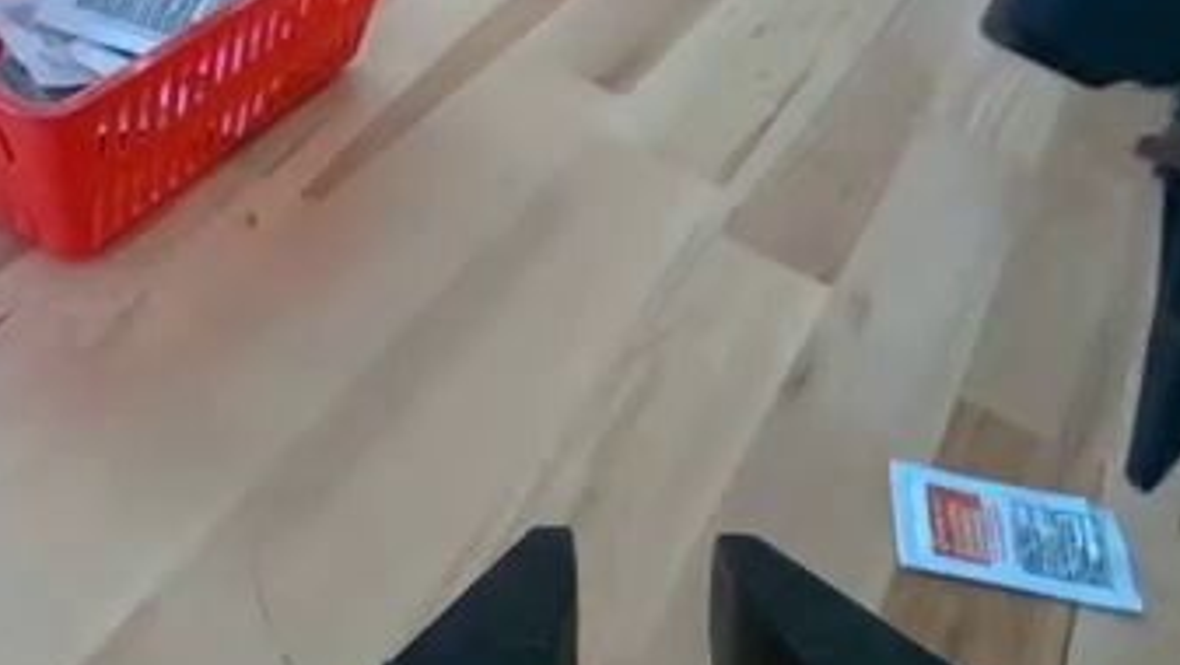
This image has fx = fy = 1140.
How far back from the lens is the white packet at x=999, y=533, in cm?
28.4 centimetres

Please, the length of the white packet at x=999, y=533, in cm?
6.2 centimetres

